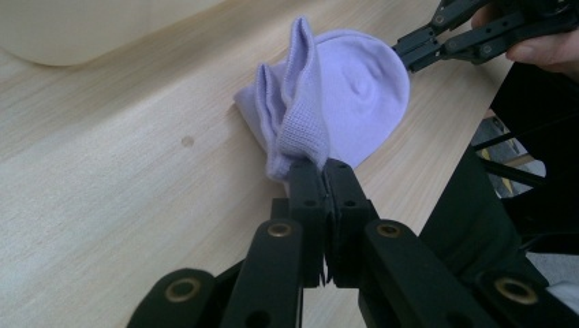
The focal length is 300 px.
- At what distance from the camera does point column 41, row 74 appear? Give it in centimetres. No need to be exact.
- ~14 centimetres.
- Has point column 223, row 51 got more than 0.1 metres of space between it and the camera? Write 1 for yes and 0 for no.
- 1
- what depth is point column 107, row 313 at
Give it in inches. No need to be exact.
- ~5 inches.
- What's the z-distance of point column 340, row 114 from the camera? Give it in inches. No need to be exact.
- ~8 inches.
